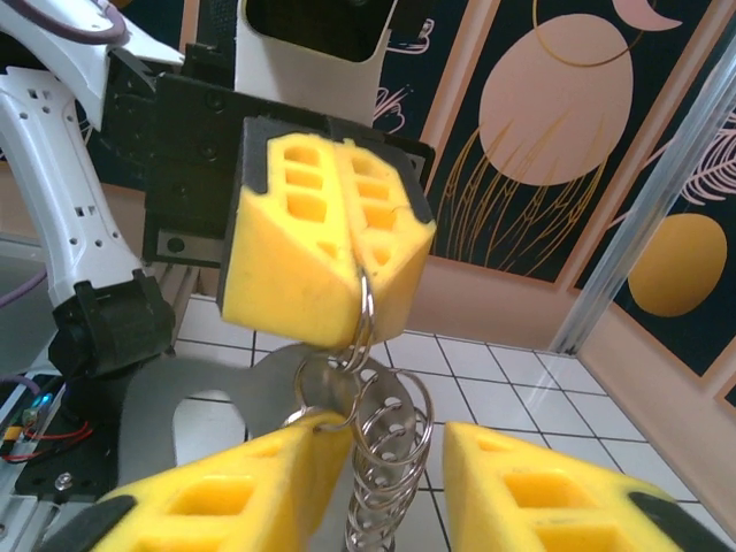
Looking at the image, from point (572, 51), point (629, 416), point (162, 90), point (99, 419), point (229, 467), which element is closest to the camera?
point (229, 467)

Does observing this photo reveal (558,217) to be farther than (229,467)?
Yes

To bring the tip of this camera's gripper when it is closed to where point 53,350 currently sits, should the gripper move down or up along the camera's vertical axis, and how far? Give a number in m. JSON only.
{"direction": "down", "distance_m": 0.024}

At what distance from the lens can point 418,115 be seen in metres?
0.671

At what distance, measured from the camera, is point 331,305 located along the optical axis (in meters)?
0.094

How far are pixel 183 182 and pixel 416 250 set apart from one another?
8.5 centimetres

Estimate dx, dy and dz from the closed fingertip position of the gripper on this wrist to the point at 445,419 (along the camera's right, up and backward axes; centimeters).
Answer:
(10.1, -14.8, -50.4)

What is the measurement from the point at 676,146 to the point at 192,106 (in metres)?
0.846

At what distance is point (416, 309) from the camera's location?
0.833 m

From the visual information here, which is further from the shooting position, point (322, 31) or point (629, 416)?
point (629, 416)

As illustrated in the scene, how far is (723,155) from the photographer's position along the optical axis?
2.309 feet

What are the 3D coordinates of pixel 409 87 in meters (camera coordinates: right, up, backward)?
(0.061, 0.276, -0.649)

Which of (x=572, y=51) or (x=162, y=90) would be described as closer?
(x=162, y=90)

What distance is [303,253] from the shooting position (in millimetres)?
95

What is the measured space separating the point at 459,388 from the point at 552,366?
0.780 feet

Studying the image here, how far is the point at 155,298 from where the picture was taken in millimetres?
400

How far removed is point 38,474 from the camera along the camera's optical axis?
374 millimetres

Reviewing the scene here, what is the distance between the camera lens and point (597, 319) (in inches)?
34.77

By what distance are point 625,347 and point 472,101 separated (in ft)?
1.692

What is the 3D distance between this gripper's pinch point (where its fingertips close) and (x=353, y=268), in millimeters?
38

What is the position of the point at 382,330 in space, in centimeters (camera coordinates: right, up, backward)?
(0.3, -1.1, -10.2)

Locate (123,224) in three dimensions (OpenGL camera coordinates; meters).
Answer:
(-0.367, 0.084, -0.680)

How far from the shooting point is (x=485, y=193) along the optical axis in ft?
2.464

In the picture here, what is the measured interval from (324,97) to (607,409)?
75.3 cm

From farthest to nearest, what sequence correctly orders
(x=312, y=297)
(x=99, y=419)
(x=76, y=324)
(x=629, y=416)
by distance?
(x=629, y=416), (x=99, y=419), (x=76, y=324), (x=312, y=297)

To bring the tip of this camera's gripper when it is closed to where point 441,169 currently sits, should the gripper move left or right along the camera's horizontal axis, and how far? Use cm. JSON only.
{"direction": "right", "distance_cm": 11.4}

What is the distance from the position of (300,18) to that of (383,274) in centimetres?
9.2
